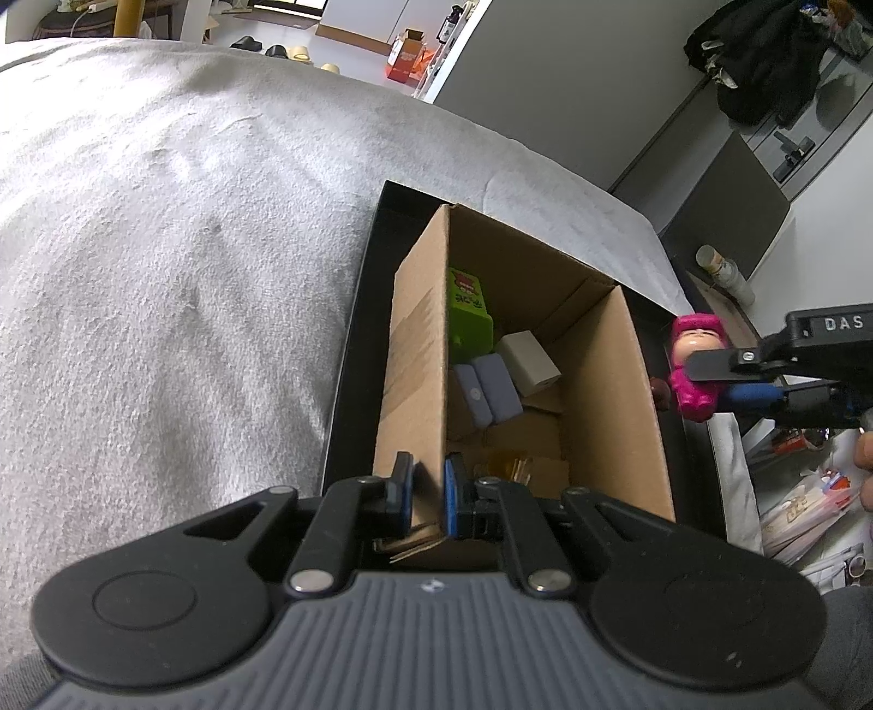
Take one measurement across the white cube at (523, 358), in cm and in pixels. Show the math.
Actual size ≈ 5.0 cm
Edge pixels: (509, 334), (543, 389)
Size in the image = √((543 − 509)² + (389 − 334)²) = 65 px
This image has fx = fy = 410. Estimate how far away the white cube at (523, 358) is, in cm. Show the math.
Distance = focal length × actual size / size in the image = 410 × 5.0 / 65 = 31.5 cm
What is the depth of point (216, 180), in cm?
30.9
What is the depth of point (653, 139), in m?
1.41
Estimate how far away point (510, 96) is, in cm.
134.1
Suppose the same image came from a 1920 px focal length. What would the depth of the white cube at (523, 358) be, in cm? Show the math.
Distance = focal length × actual size / size in the image = 1920 × 5.0 / 65 = 147.7 cm
